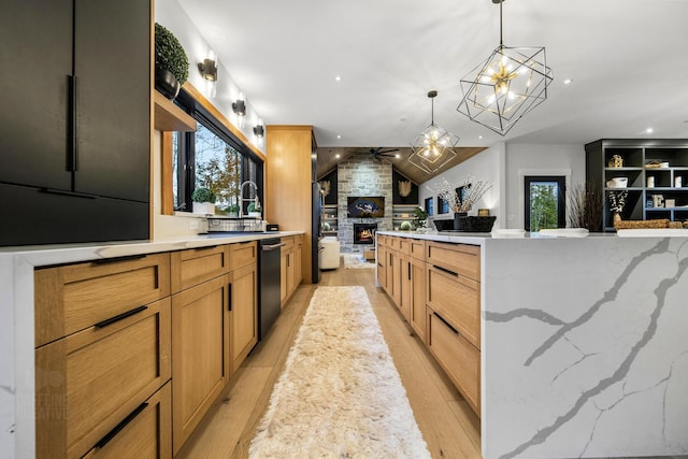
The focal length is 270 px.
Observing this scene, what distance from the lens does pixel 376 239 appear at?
455cm

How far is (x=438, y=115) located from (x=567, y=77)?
1.64 metres

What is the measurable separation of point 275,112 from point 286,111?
6.8 inches

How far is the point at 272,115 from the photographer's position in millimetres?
4168

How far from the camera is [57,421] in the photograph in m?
0.54

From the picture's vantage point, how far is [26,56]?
751mm

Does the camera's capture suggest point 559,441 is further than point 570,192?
No

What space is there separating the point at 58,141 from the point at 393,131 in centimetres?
494

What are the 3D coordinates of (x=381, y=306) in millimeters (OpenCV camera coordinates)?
(428, 894, 3094)

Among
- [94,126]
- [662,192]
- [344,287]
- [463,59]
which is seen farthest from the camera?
[662,192]

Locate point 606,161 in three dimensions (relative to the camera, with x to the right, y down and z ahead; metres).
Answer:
(5.62, -1.45, 5.73)

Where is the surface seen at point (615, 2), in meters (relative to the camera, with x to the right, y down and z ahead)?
(2.13, -1.78, 2.10)

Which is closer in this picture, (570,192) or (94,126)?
(94,126)

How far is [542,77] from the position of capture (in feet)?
10.8

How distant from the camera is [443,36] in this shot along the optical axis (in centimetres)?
242

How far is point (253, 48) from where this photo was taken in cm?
260

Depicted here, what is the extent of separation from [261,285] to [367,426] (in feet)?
3.80

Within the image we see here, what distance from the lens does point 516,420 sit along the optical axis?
3.48 ft

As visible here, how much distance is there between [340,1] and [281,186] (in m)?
2.93

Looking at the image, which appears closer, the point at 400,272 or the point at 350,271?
the point at 400,272

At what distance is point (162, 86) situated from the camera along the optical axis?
146 cm

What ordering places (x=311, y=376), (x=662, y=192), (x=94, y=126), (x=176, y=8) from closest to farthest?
1. (x=94, y=126)
2. (x=311, y=376)
3. (x=176, y=8)
4. (x=662, y=192)

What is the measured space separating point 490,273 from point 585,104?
15.3ft
